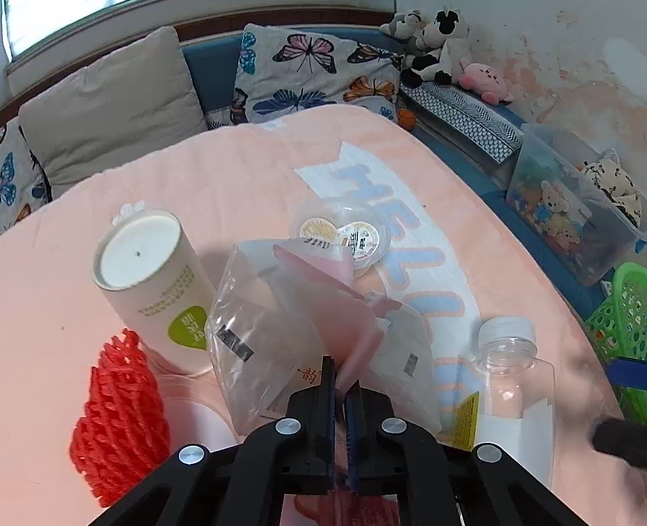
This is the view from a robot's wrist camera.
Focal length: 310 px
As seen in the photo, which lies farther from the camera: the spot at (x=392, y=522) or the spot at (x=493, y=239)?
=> the spot at (x=493, y=239)
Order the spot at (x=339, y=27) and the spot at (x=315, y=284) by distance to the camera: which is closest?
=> the spot at (x=315, y=284)
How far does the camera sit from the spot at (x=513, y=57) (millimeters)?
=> 762 millimetres
